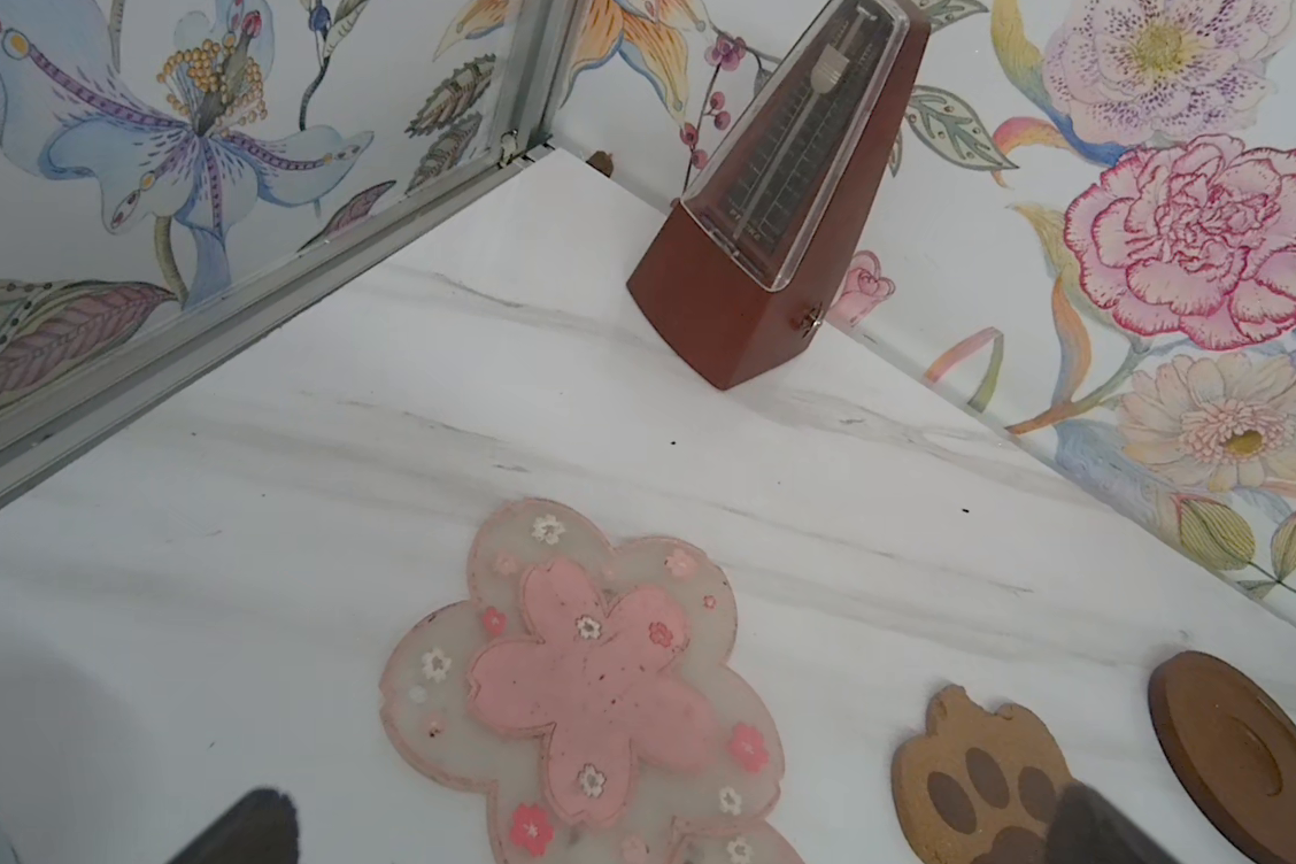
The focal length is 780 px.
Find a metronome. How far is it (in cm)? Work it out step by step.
Location: (740, 274)
Edge pixels: (724, 142), (864, 223)
Apparent size = sqrt((864 - 724)**2 + (223 - 142)**2) = 162 px
Physical size ~ 9.0 cm
Distance from the camera = focal length * physical size / apparent size = 780 * 9.0 / 162 = 43.3 cm
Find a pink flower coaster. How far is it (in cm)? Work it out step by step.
Location: (564, 694)
Edge pixels: (471, 552), (698, 831)
Apparent size = sqrt((698 - 471)**2 + (831 - 552)**2) = 360 px
Physical size ~ 13.3 cm
Distance from the camera = focal length * physical size / apparent size = 780 * 13.3 / 360 = 28.8 cm
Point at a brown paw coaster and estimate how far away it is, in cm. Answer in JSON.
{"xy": [978, 776], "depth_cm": 34.2}
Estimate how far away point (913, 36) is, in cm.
36.8
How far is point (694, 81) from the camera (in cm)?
55.4
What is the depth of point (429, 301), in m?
0.406
